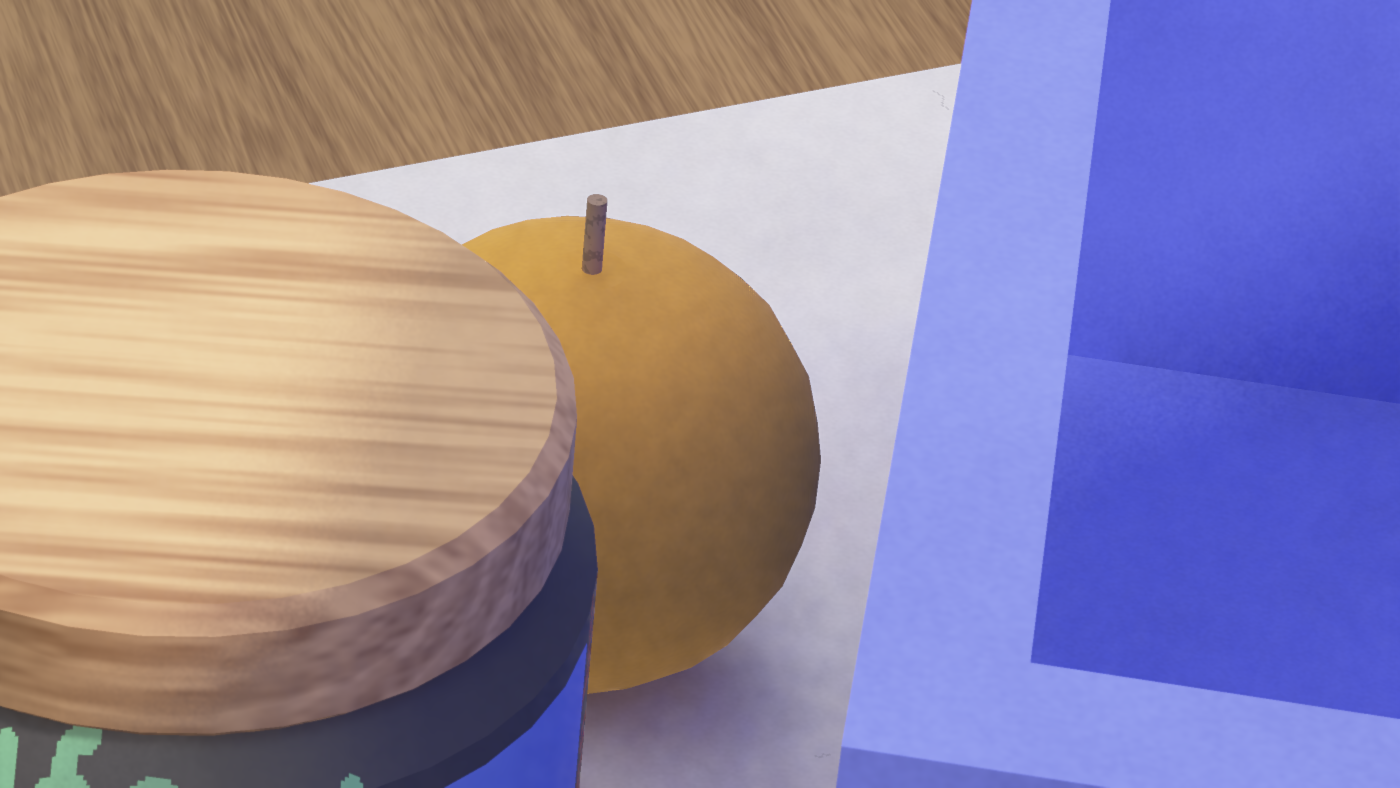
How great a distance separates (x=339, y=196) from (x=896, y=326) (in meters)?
0.20

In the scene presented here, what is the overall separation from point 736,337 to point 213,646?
6.14 inches

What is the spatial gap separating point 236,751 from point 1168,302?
24.7 centimetres

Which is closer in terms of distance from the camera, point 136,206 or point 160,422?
point 160,422

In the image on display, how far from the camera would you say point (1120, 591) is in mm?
549

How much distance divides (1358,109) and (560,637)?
212mm

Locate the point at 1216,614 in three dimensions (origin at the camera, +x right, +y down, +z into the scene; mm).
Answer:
(68, 29, 546)

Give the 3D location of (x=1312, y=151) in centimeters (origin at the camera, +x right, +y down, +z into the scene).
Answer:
(8.4, -3.3, 56.7)

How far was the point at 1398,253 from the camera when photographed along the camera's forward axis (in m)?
0.57

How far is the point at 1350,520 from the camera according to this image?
56.5 cm

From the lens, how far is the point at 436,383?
387 millimetres

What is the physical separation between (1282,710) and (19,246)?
0.559ft

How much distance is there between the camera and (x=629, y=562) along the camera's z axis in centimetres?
49.4

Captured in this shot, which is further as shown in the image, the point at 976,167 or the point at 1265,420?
the point at 1265,420

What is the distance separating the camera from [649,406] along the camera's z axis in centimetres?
49.3

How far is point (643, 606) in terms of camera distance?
1.635ft

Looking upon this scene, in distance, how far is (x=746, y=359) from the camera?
0.50m

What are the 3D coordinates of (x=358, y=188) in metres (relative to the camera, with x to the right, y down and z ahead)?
(-0.051, -0.031, 0.617)

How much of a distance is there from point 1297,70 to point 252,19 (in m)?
1.93

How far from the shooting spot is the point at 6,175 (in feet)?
7.54

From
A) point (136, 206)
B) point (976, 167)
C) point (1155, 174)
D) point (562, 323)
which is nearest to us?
point (976, 167)

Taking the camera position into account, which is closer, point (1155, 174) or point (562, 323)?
point (562, 323)

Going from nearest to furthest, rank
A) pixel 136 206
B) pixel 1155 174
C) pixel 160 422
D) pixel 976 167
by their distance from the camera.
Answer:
1. pixel 976 167
2. pixel 160 422
3. pixel 136 206
4. pixel 1155 174
